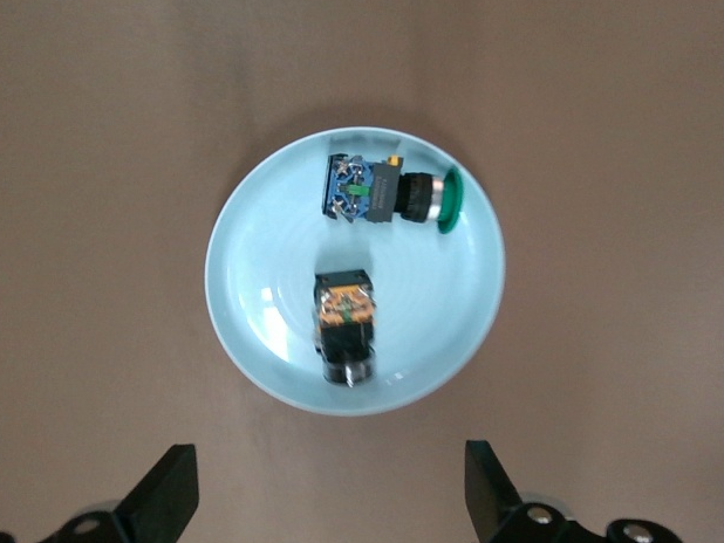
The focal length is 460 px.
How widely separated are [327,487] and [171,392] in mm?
139

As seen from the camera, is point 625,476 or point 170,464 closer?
point 170,464

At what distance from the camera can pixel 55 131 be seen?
24.8 cm

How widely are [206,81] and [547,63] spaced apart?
0.665ft

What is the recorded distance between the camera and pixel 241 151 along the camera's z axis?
10.49 inches

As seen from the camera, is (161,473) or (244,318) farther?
(244,318)

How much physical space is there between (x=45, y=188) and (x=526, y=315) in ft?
1.039

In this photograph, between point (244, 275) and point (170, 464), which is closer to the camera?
point (170, 464)

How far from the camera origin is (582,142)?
296 mm

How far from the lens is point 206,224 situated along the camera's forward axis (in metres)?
0.275

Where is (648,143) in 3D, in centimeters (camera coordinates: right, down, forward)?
(19.2, -8.6, 30.4)

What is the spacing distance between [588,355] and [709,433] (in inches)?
6.06

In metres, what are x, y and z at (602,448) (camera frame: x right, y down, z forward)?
(0.202, 0.149, 0.376)

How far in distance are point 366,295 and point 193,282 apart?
108mm

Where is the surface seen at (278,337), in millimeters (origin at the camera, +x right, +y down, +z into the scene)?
(-56, 44, 300)

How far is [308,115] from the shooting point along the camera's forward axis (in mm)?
266

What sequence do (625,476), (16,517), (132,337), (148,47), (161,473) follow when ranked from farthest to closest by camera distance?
(625,476)
(16,517)
(132,337)
(148,47)
(161,473)

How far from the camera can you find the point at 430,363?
32.0 centimetres

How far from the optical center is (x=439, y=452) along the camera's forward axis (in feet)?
1.152

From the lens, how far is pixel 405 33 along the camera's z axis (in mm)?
262

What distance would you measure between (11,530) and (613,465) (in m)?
0.468

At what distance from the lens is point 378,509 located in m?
0.358

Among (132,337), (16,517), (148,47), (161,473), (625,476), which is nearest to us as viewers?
(161,473)
